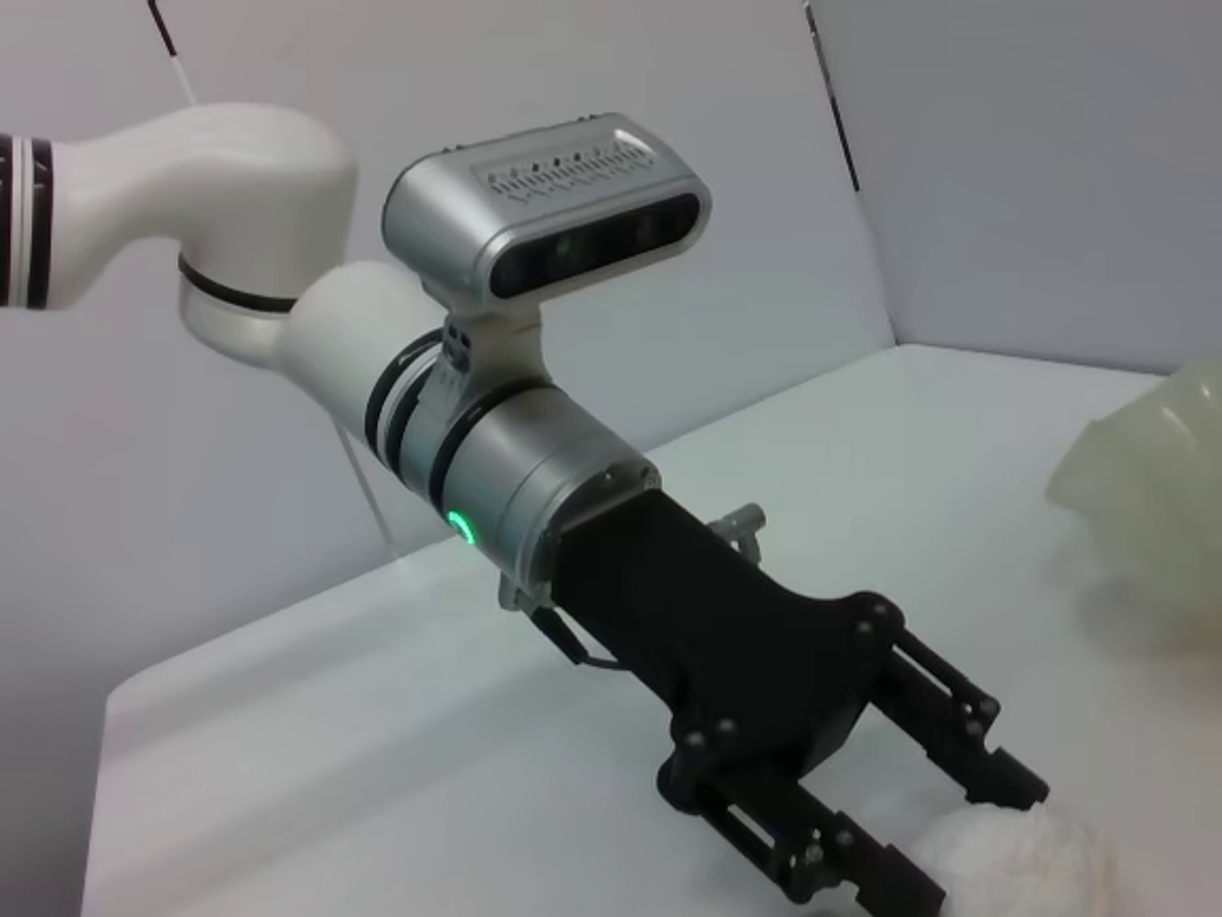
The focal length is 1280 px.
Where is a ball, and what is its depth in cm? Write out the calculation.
Location: (1025, 875)
Edges: (947, 898), (1112, 898)
Size in the image = 1112 - 947 = 165 px
Actual size ~ 4.3 cm
Depth = focal length * actual size / size in the image = 1280 * 4.3 / 165 = 33.4 cm
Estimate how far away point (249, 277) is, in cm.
45.0
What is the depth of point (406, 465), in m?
0.410
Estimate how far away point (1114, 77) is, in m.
0.657
